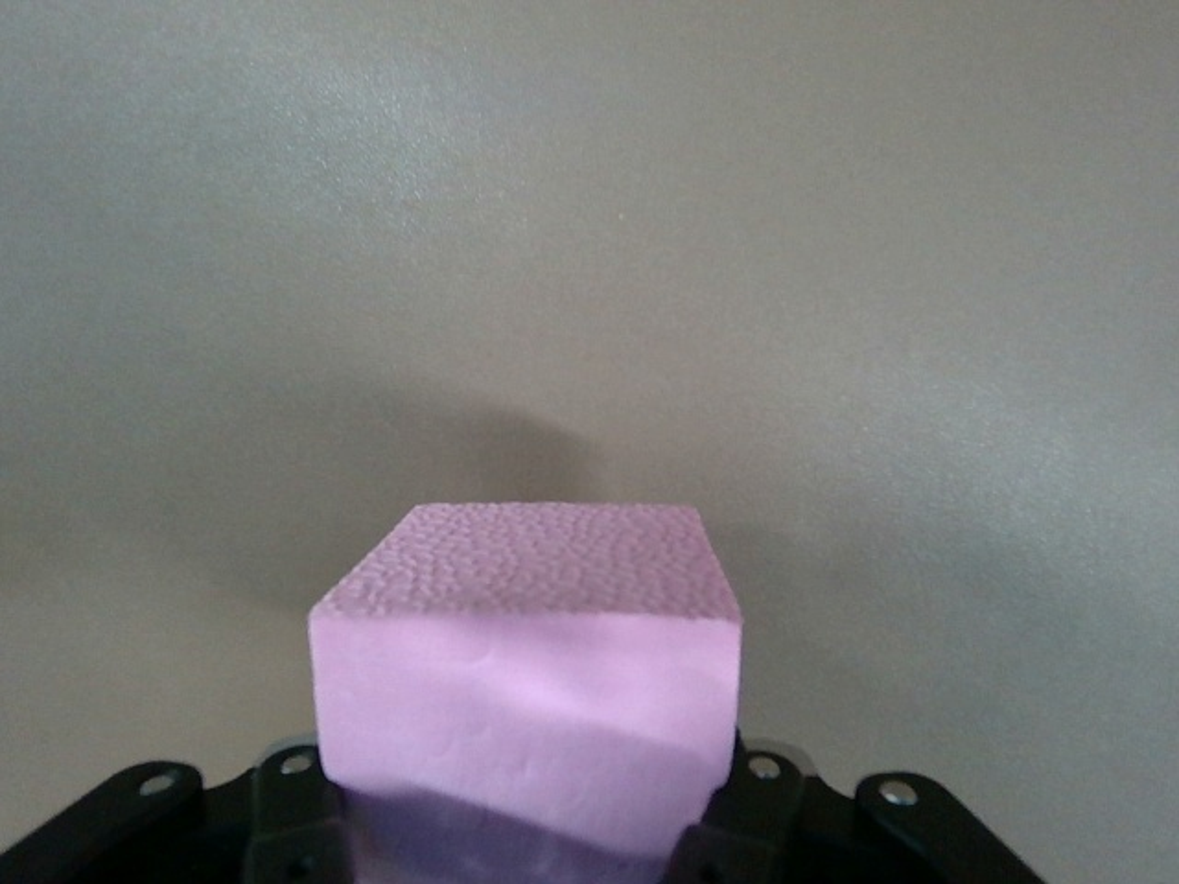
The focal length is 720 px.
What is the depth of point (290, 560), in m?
0.211
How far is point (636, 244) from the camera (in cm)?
19.2
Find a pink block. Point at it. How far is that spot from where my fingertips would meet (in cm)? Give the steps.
Where the fingertips would meet: at (550, 719), depth ≈ 16.4 cm
Pink block: at (525, 663), depth ≈ 10.1 cm
Forward = object depth - fingertip depth = 10.1 - 16.4 = -6.3 cm
Right of the fingertips ≈ 0.0 cm
Down from the fingertips ≈ -3.2 cm
Distance = √(forward² + right² + down²) = √((-6.3)² + 0.0² + (-3.2)²) = 7.1 cm
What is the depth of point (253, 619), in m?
0.214
